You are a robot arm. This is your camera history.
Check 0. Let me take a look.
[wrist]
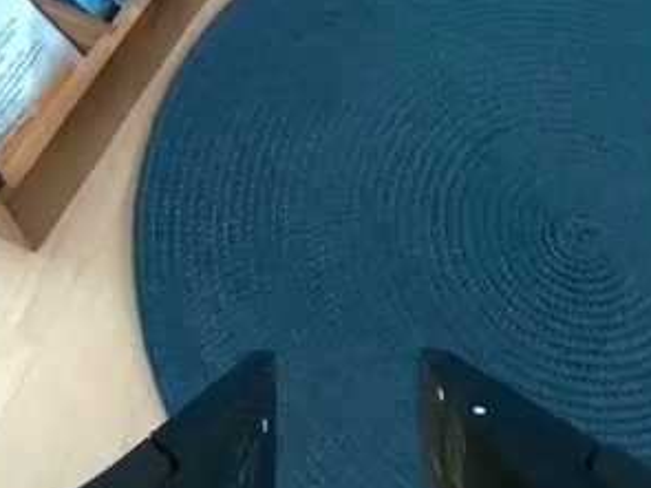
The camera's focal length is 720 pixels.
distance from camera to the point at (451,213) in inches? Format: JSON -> {"estimate_in": 13}
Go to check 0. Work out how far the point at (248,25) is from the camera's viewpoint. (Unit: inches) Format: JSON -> {"estimate_in": 13}
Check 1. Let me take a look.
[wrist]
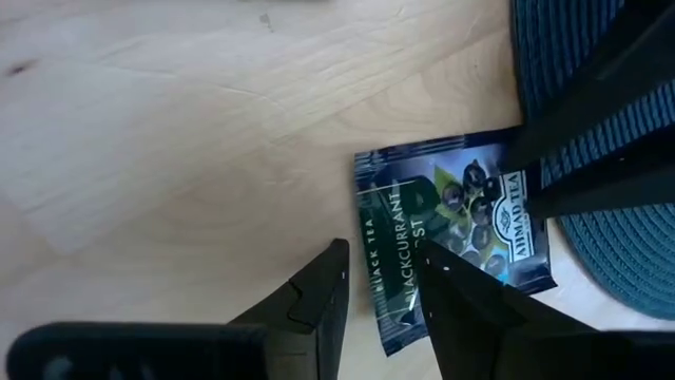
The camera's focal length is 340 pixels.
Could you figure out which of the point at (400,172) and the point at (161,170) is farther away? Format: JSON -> {"estimate": "point at (400,172)"}
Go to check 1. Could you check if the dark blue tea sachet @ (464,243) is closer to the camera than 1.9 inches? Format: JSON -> {"estimate": false}
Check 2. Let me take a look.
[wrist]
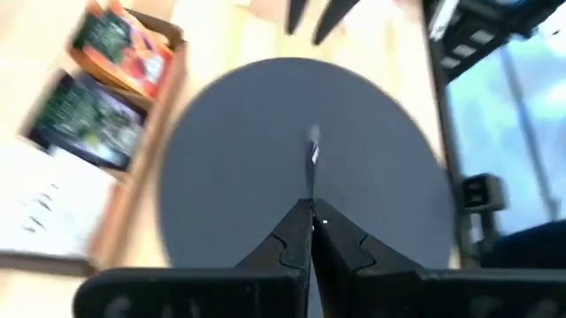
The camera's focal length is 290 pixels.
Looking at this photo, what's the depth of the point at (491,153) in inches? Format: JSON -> {"estimate_in": 68}
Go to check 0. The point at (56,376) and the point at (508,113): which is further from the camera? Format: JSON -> {"estimate": "point at (508,113)"}
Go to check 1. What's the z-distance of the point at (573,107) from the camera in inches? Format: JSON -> {"estimate_in": 4}
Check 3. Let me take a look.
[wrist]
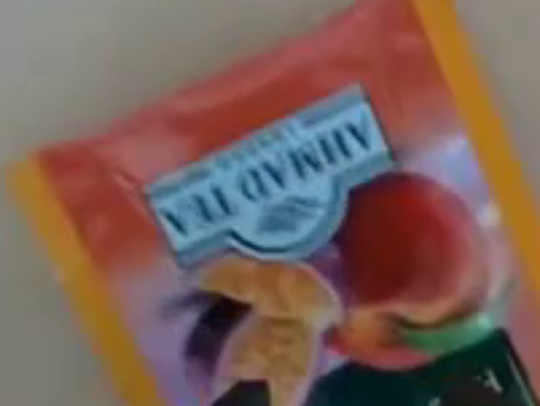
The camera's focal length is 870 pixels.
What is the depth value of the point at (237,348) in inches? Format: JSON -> {"estimate_in": 5}
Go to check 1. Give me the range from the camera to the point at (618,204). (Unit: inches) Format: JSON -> {"estimate_in": 4}
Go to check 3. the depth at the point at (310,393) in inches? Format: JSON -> {"estimate_in": 5}
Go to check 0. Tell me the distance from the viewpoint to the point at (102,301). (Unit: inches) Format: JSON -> {"estimate_in": 11}
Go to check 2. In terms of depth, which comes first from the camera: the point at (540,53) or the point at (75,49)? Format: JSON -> {"estimate": "point at (75,49)"}
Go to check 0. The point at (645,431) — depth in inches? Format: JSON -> {"estimate_in": 12}
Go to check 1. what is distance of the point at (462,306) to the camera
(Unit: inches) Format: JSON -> {"estimate_in": 3}
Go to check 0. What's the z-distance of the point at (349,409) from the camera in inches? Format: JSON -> {"estimate_in": 11}
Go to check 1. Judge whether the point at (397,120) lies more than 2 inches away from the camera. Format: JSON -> {"estimate": true}
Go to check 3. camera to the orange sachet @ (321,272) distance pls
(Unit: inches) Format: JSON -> {"estimate_in": 5}
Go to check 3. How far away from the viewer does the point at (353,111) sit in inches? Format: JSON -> {"estimate_in": 5}
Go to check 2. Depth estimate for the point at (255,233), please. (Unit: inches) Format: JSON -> {"estimate_in": 12}
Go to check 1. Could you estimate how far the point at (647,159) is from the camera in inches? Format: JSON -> {"estimate_in": 4}
